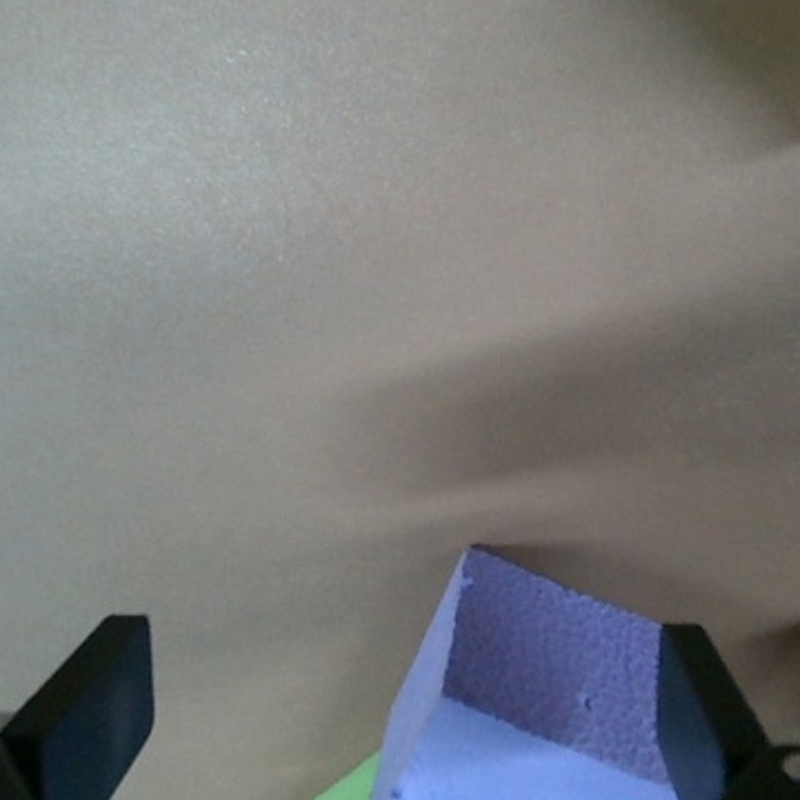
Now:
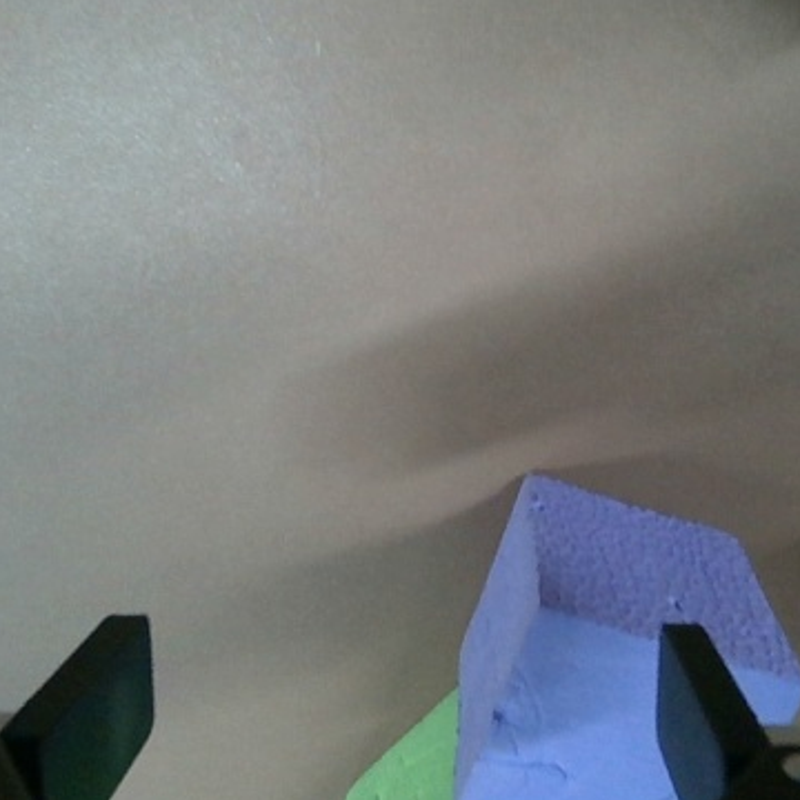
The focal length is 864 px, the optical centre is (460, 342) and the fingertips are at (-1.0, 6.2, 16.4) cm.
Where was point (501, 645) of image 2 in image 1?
[412, 720]
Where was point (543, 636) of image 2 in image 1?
[443, 723]
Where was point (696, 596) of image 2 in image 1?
[610, 694]
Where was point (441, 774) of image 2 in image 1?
out of view
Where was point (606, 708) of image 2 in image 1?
out of view
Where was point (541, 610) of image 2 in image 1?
[442, 697]
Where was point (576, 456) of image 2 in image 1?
[521, 533]
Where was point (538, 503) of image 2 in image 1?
[469, 580]
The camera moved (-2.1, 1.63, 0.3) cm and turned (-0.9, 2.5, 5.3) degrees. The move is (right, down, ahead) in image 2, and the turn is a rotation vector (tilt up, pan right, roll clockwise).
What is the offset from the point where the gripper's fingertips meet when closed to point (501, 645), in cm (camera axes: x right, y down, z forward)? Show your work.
Same point in image 1: (412, 720)
Lens distortion: small
Corrected for the turn = (412, 720) rotated by (0.9, -2.5, -5.3) degrees = (409, 709)
Shift in x = 409 - 501 = -92 px
Pixels from centre = 409 - 460 = -51 px
Depth = (focal length * move right - pixels from centre * move ahead) / shift = (864 * (-2.1) - (-51) * 0.3) / (-92) = (-1814.4 - (-15.3)) / (-92) = -1799.1 / (-92) = 19.6 cm
Right of the camera = (x - centre x) * depth / focal length = (501 - 460) * 19.6 / 864 = 0.9 cm
Down from the camera = (y - centre y) * depth / focal length = (645 - 342) * 19.6 / 864 = 6.9 cm
From the fingertips = (right, down, depth) - fingertips = (0.9, 6.9, 19.6) - (-1.0, 6.2, 16.4) = (1.9, 0.7, 3.2) cm
Would closing now pinch that exact spot? no
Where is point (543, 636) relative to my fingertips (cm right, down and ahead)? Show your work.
Same point in image 1: (443, 723)
Lens distortion: small
Corrected for the turn = (443, 723) rotated by (0.9, -2.5, -5.3) degrees = (440, 709)
Shift in x = 440 - 543 = -103 px
Pixels from centre = 440 - 460 = -20 px
Depth = (focal length * move right - pixels from centre * move ahead) / shift = (864 * (-2.1) - (-20) * 0.3) / (-103) = (-1814.4 - (-6)) / (-103) = -1808.4 / (-103) = 17.6 cm
Right of the camera = (x - centre x) * depth / focal length = (543 - 460) * 17.6 / 864 = 1.7 cm
Down from the camera = (y - centre y) * depth / focal length = (636 - 342) * 17.6 / 864 = 6.0 cm
From the fingertips = (right, down, depth) - fingertips = (1.7, 6.0, 17.6) - (-1.0, 6.2, 16.4) = (2.7, -0.2, 1.2) cm
Would closing now pinch that exact spot? maybe
